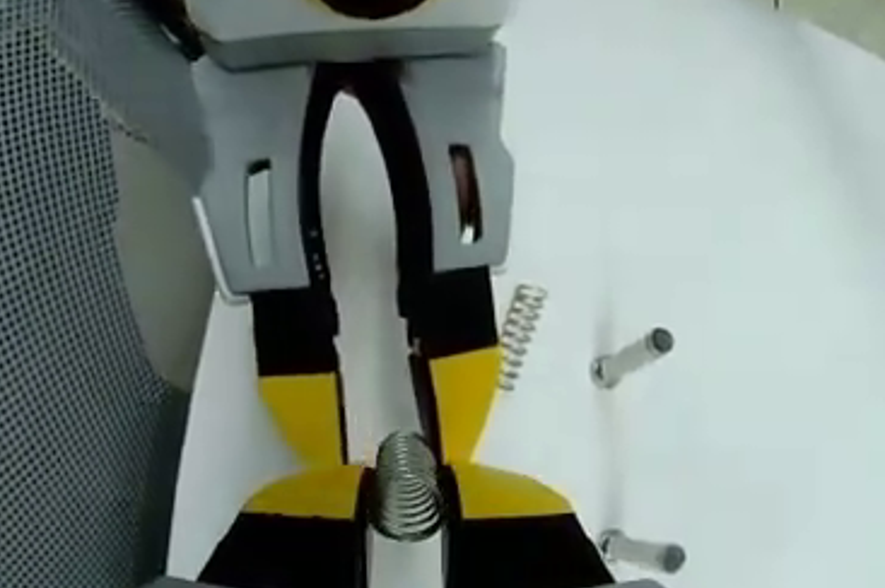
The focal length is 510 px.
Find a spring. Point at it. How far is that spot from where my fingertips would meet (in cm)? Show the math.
Where the fingertips would meet: at (402, 481), depth ≈ 12.5 cm
Spring: at (526, 302), depth ≈ 24.5 cm
Forward = object depth - fingertip depth = 24.5 - 12.5 = 12.0 cm
Right of the fingertips ≈ 6.5 cm
Down from the fingertips ≈ -3.5 cm
Total distance = √(forward² + right² + down²) = √(12.0² + 6.5² + (-3.5)²) = 14.1 cm
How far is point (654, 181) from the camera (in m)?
0.284
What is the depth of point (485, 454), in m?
0.214
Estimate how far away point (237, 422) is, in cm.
22.2
